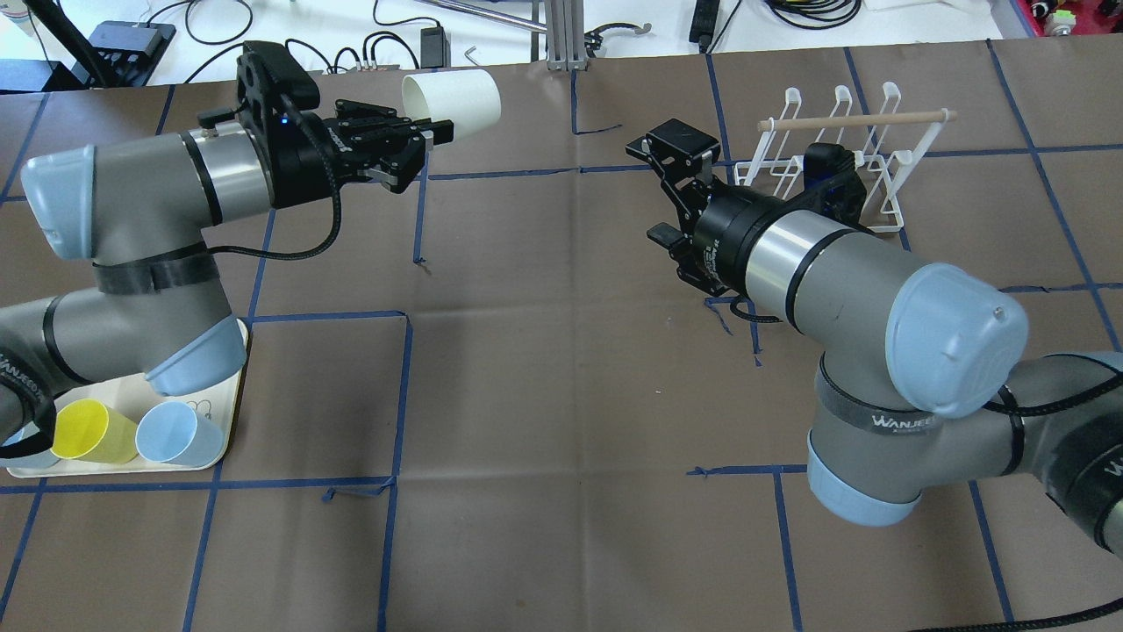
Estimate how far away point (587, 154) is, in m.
0.995
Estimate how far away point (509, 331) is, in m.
0.873
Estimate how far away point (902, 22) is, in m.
1.184
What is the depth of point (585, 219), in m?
0.947
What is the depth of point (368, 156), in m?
0.538
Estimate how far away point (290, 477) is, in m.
0.806
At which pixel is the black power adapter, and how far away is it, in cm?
(435, 46), 120.8 cm
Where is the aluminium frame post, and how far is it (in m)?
(565, 18), 0.970 m
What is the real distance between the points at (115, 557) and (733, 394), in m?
0.822
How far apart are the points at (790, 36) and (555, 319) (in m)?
0.764
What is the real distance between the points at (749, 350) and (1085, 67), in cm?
78.4
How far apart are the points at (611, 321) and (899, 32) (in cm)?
84.7
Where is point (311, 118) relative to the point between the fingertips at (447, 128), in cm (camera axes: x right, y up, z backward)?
-9.7, -2.2, 9.7
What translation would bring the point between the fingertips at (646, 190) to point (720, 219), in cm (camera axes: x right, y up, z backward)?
3.7, -4.7, 12.8
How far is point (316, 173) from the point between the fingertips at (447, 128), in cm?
15.1
